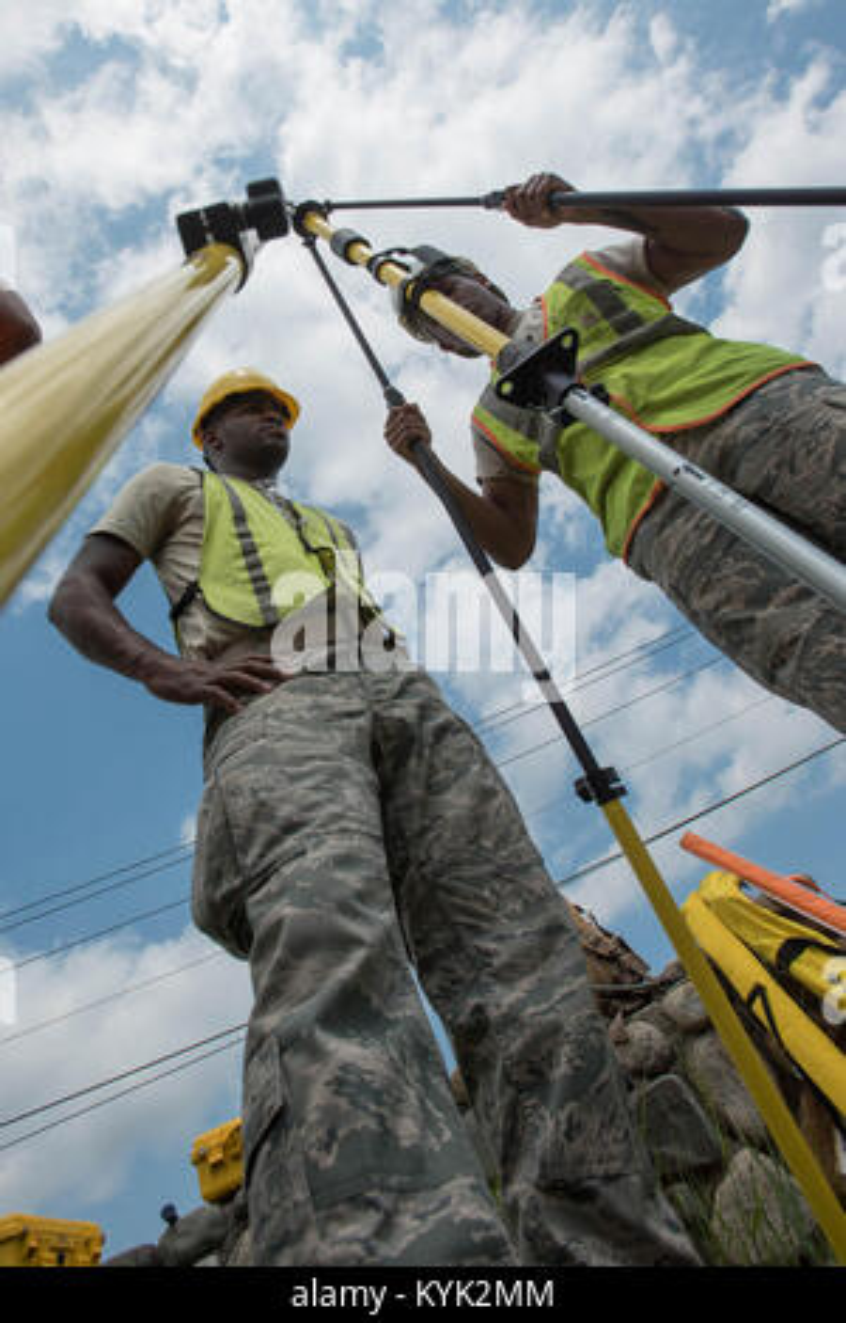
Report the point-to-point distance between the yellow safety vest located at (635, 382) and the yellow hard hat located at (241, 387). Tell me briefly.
About 1.02 m, straight-line.
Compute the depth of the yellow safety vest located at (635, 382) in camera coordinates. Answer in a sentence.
The camera is 1.82 m from the yellow safety vest located at (635, 382).
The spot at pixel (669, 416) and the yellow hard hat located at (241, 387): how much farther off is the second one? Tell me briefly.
Around 0.66 m deeper.
